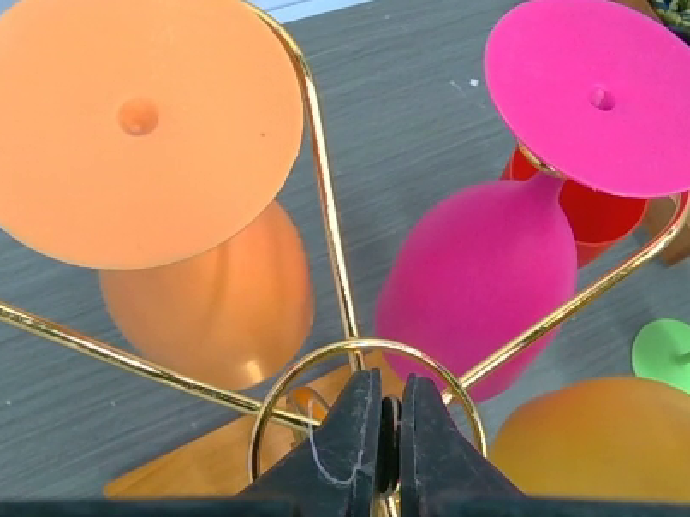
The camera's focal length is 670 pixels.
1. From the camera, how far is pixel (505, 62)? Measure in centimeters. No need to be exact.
I'd say 19 centimeters.
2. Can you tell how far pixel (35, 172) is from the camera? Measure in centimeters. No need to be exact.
The depth is 15 centimeters.
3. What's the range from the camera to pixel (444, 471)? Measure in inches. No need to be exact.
The camera is 3 inches from pixel (444, 471).
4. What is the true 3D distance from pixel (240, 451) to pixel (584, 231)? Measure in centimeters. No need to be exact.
My estimate is 26 centimeters.
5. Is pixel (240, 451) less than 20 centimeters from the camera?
nope
